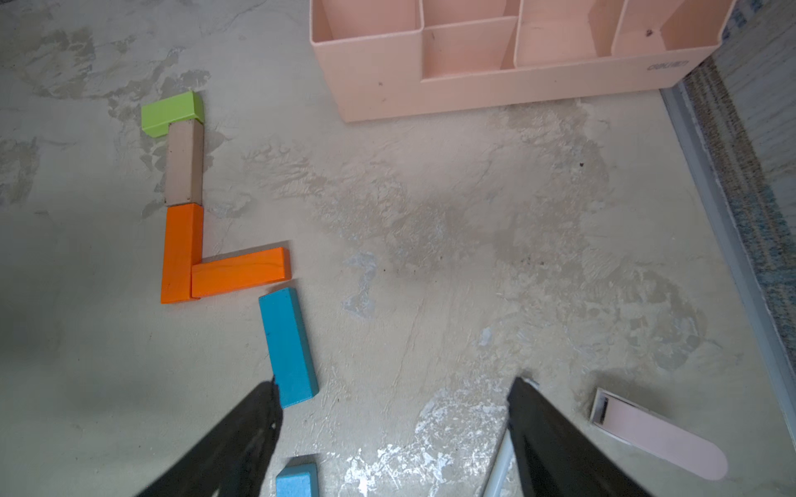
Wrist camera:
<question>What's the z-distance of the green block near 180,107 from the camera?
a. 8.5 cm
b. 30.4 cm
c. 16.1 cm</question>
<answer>b</answer>
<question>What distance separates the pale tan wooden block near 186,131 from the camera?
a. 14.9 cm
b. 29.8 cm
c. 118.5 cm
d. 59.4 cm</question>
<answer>b</answer>
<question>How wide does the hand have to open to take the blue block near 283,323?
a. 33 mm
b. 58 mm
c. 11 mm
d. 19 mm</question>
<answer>a</answer>
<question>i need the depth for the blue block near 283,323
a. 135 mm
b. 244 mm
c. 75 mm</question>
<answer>b</answer>
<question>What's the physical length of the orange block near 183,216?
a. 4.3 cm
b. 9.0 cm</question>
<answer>b</answer>
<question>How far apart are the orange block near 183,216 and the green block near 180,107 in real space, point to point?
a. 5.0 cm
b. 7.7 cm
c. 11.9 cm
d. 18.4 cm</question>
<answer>c</answer>
